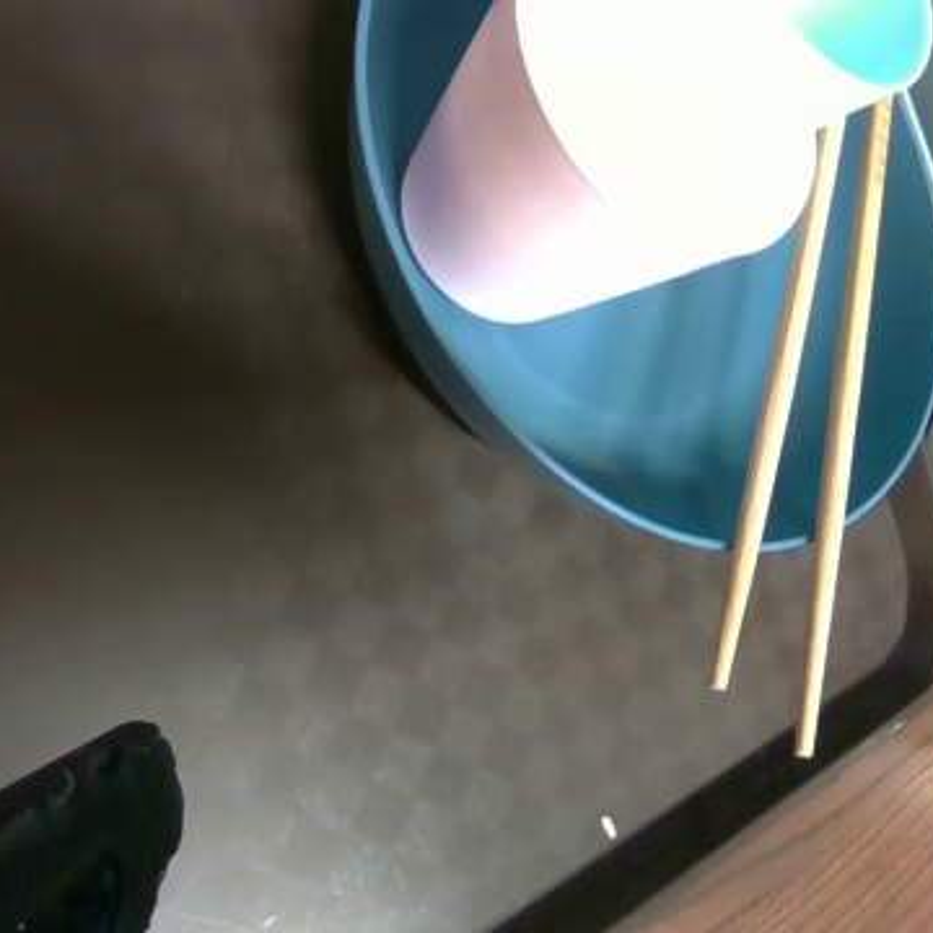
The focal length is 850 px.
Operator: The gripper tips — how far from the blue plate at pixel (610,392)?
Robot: Around 16.7 cm to the blue plate at pixel (610,392).
